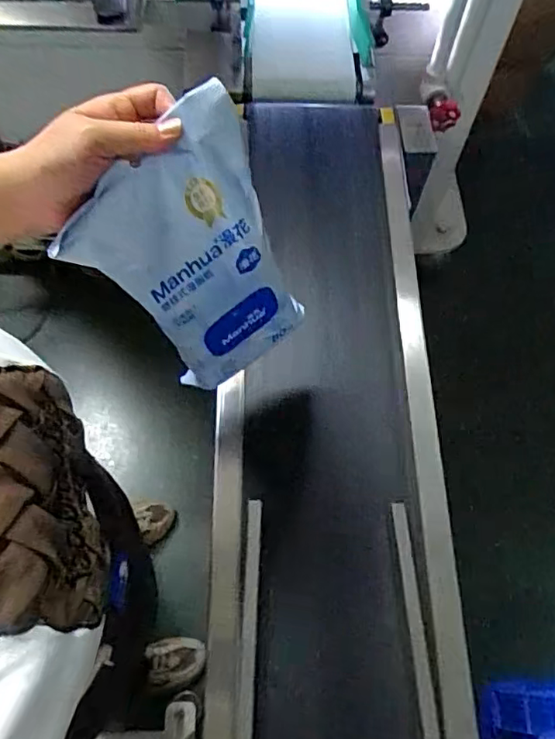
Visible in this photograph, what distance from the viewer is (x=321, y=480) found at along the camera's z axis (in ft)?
2.122

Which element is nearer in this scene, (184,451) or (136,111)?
(136,111)

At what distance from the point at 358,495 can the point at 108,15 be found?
86.9 cm

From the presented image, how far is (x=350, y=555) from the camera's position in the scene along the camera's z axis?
2.037ft

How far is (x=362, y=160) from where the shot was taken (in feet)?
2.808

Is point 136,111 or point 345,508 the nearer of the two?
point 136,111

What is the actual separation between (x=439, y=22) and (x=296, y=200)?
500 mm

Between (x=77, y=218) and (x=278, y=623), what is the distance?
0.451 m

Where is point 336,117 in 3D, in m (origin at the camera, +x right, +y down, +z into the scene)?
(0.087, -0.374, 0.858)

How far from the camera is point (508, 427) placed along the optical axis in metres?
2.720

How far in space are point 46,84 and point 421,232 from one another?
1062mm

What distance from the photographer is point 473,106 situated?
1317 millimetres

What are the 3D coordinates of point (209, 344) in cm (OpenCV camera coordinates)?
(-5.7, -2.1, 48.6)

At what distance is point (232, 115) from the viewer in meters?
0.381

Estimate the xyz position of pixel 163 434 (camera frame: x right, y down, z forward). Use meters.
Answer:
(-0.285, 0.165, 1.453)

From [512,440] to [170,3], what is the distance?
2.377m

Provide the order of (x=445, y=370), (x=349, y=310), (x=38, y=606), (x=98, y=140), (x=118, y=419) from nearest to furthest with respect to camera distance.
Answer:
(x=38, y=606) < (x=98, y=140) < (x=349, y=310) < (x=118, y=419) < (x=445, y=370)

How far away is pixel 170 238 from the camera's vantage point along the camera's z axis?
405 millimetres

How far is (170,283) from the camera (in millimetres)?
417

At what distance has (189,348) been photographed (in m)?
0.481

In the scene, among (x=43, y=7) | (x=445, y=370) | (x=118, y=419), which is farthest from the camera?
(x=445, y=370)

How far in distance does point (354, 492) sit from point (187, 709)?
0.770m

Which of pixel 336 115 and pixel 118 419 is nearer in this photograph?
pixel 336 115
